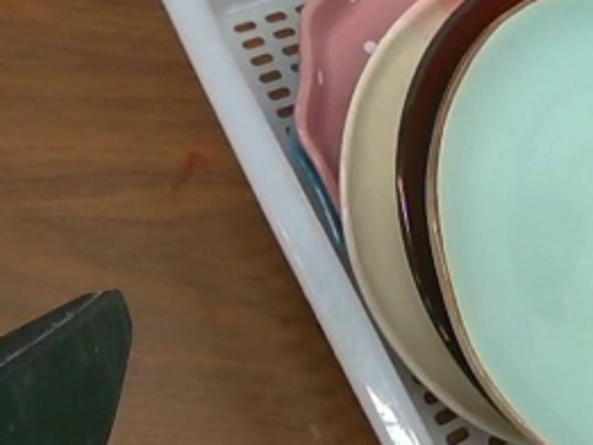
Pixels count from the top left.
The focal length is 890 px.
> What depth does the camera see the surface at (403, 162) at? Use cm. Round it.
around 29 cm
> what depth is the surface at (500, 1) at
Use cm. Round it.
around 32 cm
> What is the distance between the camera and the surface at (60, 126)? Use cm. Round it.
around 40 cm
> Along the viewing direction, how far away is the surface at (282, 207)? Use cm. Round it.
around 28 cm
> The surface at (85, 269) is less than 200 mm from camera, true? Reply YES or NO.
NO
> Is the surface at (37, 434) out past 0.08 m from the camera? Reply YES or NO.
YES
